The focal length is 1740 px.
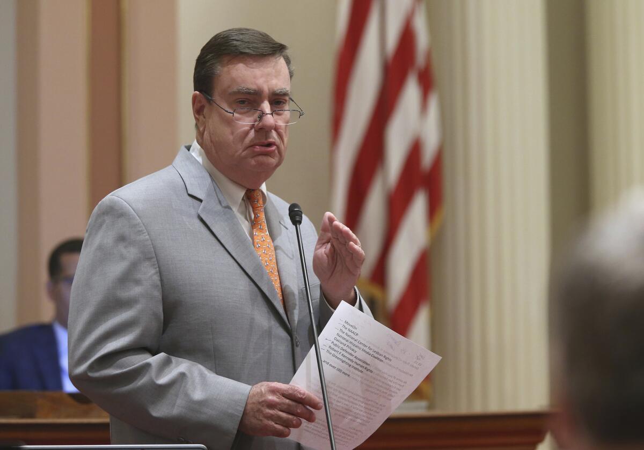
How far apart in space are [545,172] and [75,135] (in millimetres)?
2838

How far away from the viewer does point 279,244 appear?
4.92 meters

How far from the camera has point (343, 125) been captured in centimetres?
1040

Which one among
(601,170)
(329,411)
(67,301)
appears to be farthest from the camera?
(601,170)

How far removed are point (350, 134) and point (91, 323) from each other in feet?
20.7

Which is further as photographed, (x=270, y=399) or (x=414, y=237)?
(x=414, y=237)

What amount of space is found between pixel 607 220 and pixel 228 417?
2600 mm

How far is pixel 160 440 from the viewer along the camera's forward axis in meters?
4.26

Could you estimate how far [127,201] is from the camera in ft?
14.5

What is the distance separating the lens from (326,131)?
36.9 feet

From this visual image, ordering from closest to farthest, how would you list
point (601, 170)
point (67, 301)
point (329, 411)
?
point (329, 411), point (67, 301), point (601, 170)

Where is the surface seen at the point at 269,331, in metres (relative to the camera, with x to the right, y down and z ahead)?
(-0.14, 0.28, 4.51)

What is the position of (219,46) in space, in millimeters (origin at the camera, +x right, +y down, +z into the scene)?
(-283, -495, 4816)

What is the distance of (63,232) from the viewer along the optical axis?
406 inches

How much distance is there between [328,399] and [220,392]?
1.11ft

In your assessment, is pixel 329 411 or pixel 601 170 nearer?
pixel 329 411

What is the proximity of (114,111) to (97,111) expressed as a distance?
0.11 metres

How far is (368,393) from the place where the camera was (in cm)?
441

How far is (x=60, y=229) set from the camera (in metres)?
10.3

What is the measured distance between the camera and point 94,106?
1057 cm

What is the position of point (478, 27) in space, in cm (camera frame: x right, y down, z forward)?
(94, -118, 1039)

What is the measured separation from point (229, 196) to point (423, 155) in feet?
18.3

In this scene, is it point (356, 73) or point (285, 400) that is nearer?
point (285, 400)
